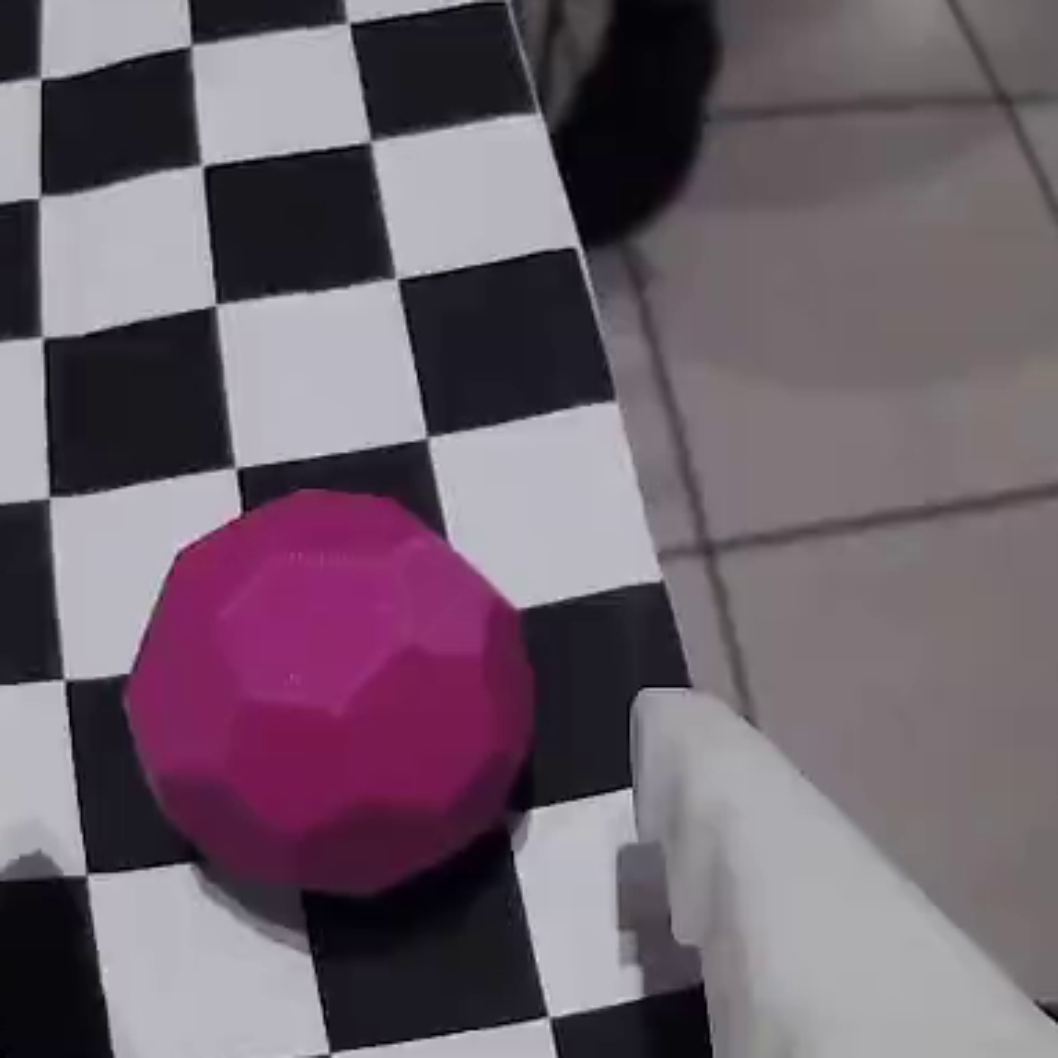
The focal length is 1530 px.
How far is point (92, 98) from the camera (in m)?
0.179
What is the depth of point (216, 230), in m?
0.170
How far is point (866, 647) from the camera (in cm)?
80.5
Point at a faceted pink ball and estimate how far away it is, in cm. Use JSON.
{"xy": [330, 708], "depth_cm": 11.1}
